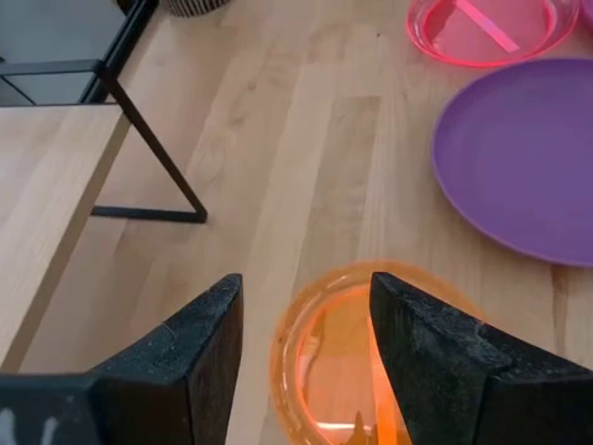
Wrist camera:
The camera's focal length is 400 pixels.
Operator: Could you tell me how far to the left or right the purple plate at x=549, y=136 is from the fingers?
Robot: 22.5 cm right
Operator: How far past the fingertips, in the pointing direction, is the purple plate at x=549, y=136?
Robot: 24.6 cm
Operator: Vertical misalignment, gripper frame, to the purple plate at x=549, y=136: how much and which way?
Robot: 1.2 cm up
